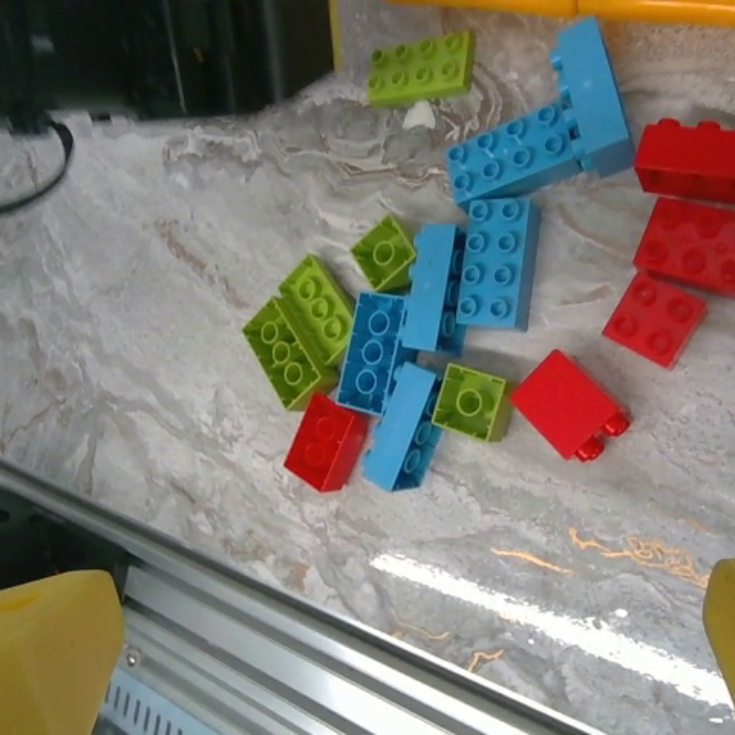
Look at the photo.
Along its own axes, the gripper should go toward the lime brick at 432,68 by 0.6 inches right and 3.2 inches up.
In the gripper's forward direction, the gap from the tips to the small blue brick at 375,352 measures 9.1 inches.
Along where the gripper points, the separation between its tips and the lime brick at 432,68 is 12.0 inches.
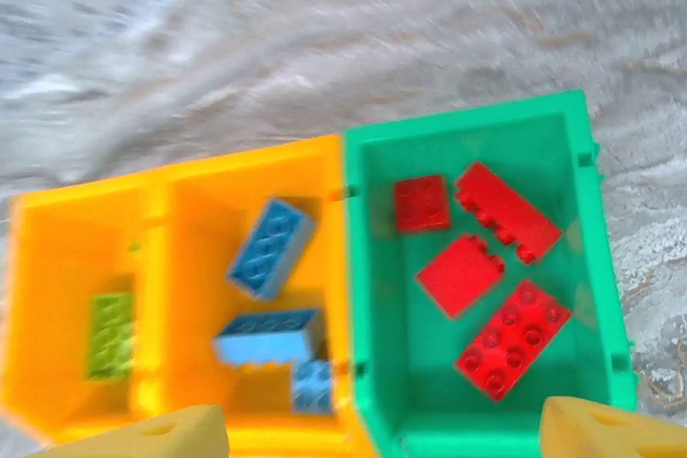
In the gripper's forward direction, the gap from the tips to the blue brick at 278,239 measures 8.3 inches.
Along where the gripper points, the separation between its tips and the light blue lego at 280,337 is 6.4 inches.
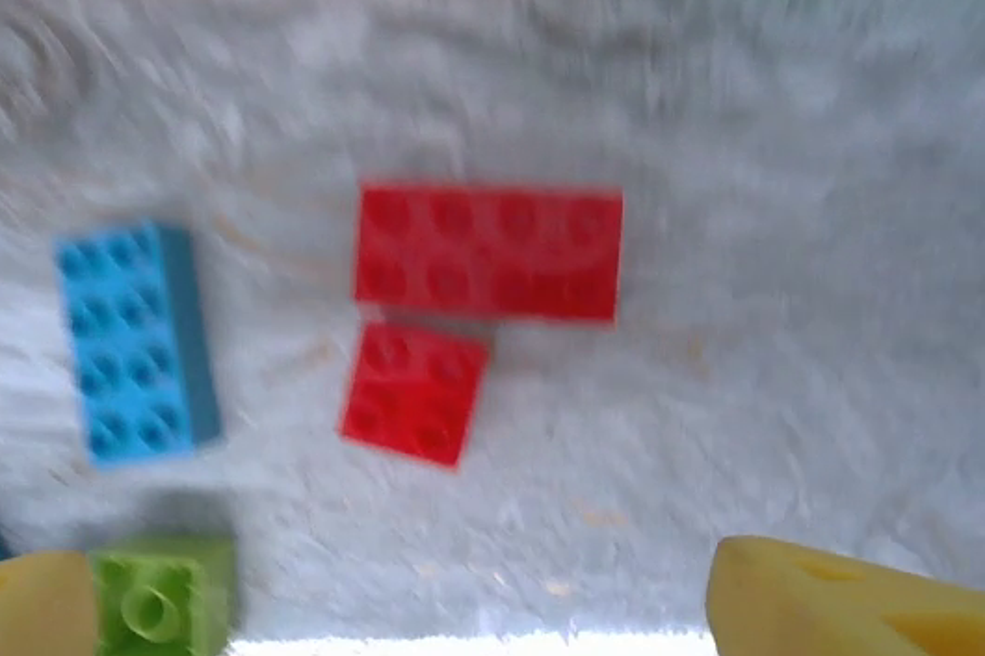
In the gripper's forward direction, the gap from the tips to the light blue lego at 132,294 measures 4.2 inches.
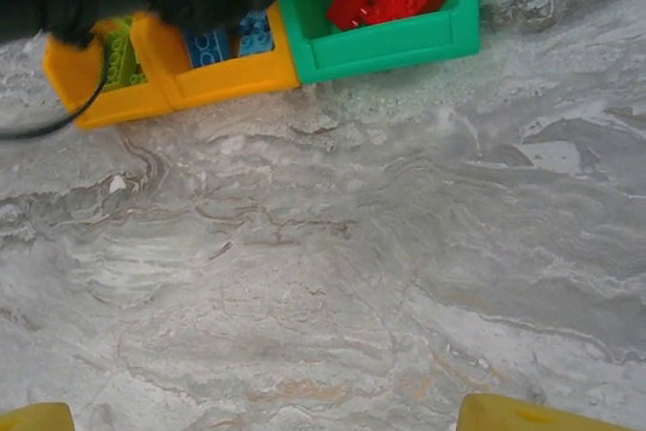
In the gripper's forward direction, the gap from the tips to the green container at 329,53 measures 10.9 inches.
